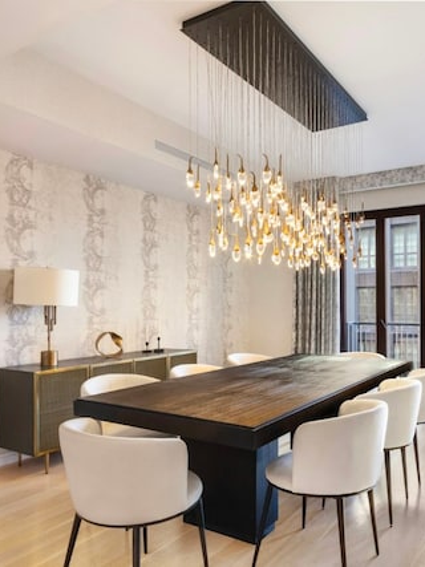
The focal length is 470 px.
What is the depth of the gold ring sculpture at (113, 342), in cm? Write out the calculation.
Edge pixels: (94, 343), (123, 343)
Physical span ≈ 26.6 cm
Apparent span = 123 - 94 = 29 px
Depth = focal length * physical span / apparent span = 470 * 26.6 / 29 = 431.1 cm
